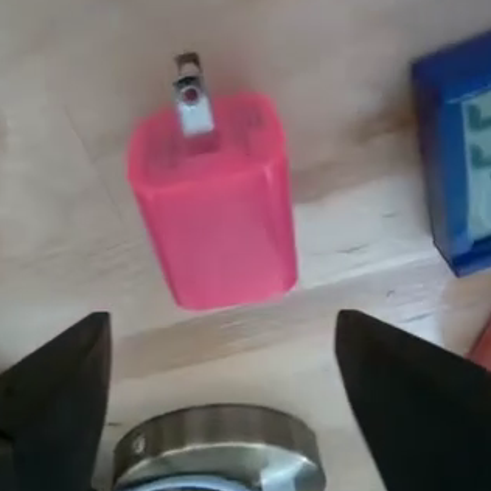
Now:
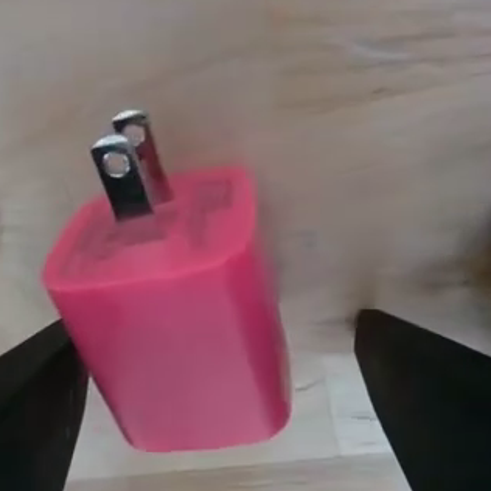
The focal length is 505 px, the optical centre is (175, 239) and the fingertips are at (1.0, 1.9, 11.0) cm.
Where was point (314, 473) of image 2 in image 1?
[283, 307]
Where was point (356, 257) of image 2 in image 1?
[307, 119]
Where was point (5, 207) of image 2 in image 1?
[6, 114]
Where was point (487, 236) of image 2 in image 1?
[401, 90]
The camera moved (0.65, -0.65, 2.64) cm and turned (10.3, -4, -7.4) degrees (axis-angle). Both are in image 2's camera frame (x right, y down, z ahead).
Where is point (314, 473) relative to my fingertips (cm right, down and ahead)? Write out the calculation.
Same point in image 1: (283, 307)
Lens distortion: small
Without the rotation = (283, 307) rotated by (-10.3, 4, 7.4) degrees = (310, 422)
Shift in y = 422 - 473 = -51 px
Pixels from centre = 422 - 239 = 183 px
Depth = (focal length * move down - pixels from centre * move ahead) / shift = (505 * (-0.65) - 183 * 2.64) / (-51) = (-328.25 - 483.12) / (-51) = -811.37 / (-51) = 15.9 cm
Right of the camera = (x - centre x) * depth / focal length = (314 - 175) * 15.9 / 505 = 4.4 cm
Down from the camera = (y - centre y) * depth / focal length = (473 - 239) * 15.9 / 505 = 7.4 cm
Offset = (right, down, depth) - fingertips = (4.4, 7.4, 15.9) - (1.0, 1.9, 11.0) = (3.4, 5.5, 4.9) cm
Between the fingers? no
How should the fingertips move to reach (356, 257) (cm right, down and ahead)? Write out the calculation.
Same point in image 1: (307, 119)
Lens distortion: small
Without the rotation = (307, 119) rotated by (-10.3, 4, 7.4) degrees = (351, 230)
Shift in y = 230 - 257 = -27 px
Pixels from centre = 230 - 239 = -9 px
Depth = (focal length * move down - pixels from centre * move ahead) / shift = (505 * (-0.65) - (-9) * 2.64) / (-27) = (-328.25 - (-23.76)) / (-27) = -304.49 / (-27) = 11.3 cm
Right of the camera = (x - centre x) * depth / focal length = (356 - 175) * 11.3 / 505 = 4.1 cm
Down from the camera = (y - centre y) * depth / focal length = (257 - 239) * 11.3 / 505 = 0.4 cm
Offset = (right, down, depth) - fingertips = (4.1, 0.4, 11.3) - (1.0, 1.9, 11.0) = (3.1, -1.5, 0.3) cm
Between the fingers? maybe
